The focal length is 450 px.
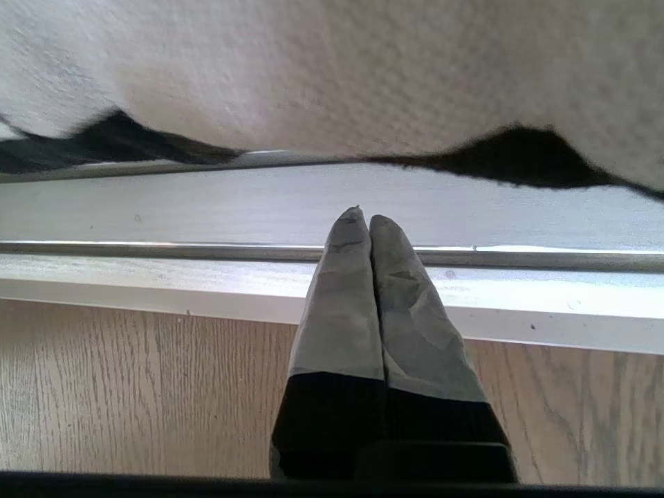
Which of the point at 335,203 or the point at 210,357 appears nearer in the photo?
the point at 335,203

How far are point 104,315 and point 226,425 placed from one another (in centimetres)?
11.9

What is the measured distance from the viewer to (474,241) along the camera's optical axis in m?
0.159

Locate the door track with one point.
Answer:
(155, 207)

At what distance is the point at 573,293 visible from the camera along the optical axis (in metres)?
0.152

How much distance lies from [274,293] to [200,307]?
0.042 m

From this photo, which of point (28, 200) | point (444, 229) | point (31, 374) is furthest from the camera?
point (31, 374)

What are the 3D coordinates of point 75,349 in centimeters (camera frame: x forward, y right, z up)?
(32.8, -19.0, -7.4)

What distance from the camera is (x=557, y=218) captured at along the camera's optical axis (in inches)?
5.81

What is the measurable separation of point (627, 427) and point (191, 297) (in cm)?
20.7

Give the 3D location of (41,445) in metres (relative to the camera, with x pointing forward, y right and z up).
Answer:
(0.350, -0.230, -0.156)

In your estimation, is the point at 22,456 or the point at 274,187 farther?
the point at 22,456

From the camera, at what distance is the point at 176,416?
296 mm

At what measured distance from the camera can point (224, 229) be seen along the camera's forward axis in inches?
7.67

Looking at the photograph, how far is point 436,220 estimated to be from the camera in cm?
16.2

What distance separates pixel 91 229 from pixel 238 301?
8.9cm

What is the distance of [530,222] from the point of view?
0.151 metres

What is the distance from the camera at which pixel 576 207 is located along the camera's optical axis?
5.73 inches
